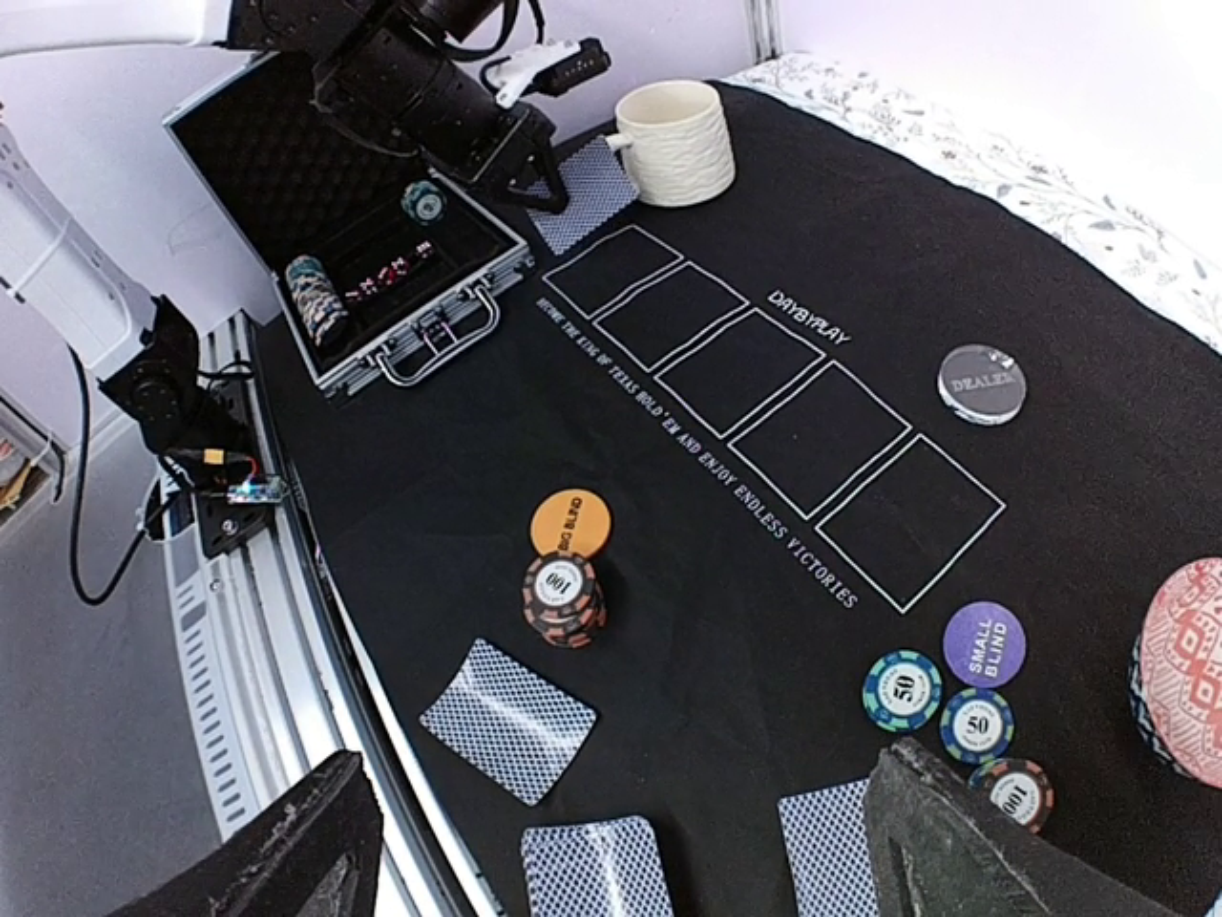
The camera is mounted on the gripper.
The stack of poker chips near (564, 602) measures 43 mm across.
